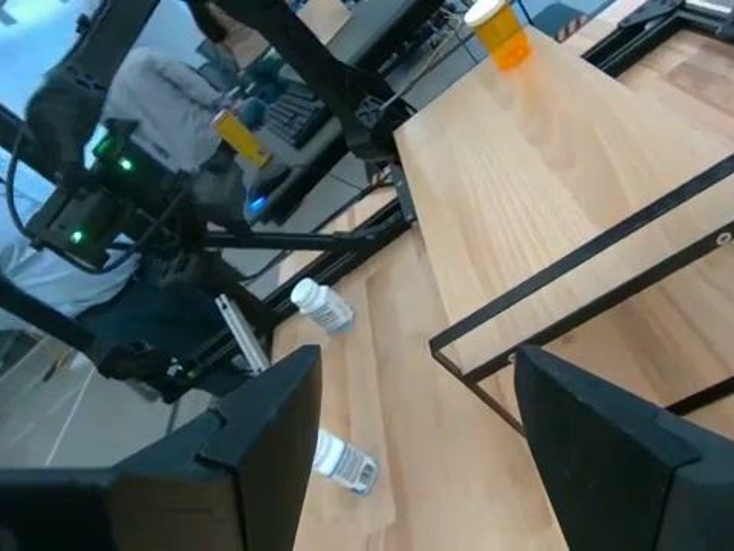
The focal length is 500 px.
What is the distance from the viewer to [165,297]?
1.43 metres

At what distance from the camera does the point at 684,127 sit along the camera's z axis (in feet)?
1.02

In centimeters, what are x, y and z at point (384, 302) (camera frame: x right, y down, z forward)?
(2.4, 3.7, 68.1)

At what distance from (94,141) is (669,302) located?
55.2cm

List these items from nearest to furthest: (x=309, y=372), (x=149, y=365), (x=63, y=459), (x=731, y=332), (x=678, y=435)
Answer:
(x=678, y=435) → (x=309, y=372) → (x=731, y=332) → (x=149, y=365) → (x=63, y=459)

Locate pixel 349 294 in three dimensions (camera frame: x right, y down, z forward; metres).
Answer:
(-0.026, 0.029, 0.757)

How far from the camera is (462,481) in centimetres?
43.6

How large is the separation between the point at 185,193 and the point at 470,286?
33.3 centimetres

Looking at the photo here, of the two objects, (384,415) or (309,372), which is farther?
(384,415)

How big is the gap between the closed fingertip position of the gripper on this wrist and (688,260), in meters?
0.23

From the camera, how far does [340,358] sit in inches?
26.44

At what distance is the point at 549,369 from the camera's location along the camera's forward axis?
0.294 ft

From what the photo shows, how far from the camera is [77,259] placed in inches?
19.45

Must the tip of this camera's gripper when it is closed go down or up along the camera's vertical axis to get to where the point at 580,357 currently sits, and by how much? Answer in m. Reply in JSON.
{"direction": "down", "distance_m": 0.053}

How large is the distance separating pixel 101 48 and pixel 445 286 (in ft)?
1.33

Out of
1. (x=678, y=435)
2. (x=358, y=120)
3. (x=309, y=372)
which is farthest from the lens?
(x=358, y=120)

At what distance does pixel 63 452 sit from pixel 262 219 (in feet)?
10.91

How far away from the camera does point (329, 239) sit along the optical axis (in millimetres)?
762

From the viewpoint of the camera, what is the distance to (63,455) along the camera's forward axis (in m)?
3.43

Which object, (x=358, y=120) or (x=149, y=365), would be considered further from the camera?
(x=149, y=365)

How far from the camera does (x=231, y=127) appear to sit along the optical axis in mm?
1187

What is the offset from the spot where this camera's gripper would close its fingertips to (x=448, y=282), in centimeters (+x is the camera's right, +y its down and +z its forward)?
(4.9, -1.4, 26.5)

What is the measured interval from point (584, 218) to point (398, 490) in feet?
1.01

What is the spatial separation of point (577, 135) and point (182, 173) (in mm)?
396

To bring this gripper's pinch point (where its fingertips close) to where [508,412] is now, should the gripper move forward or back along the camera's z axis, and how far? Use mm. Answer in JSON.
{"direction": "forward", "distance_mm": 235}

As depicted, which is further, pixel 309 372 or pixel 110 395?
pixel 110 395

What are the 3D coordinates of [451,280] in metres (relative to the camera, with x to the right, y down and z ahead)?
(0.064, 0.004, 0.371)
